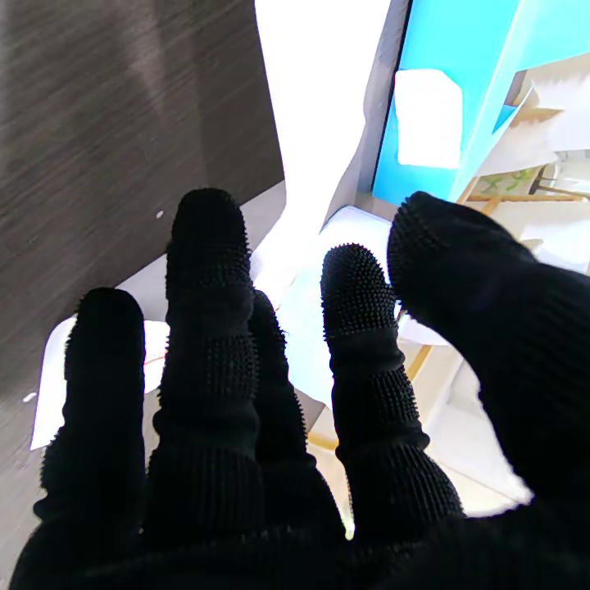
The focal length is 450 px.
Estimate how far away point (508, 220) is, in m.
0.63
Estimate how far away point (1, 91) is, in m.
0.09
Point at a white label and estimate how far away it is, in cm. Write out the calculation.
Position in the image: (428, 119)
Opposite edges: (427, 69), (427, 166)
Size in the image = 166 - 69 = 97 px
True size ~ 6.0 cm
Distance from the camera = focal length * true size / size in the image = 450 * 6.0 / 97 = 27.8 cm
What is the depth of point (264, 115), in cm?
18.0
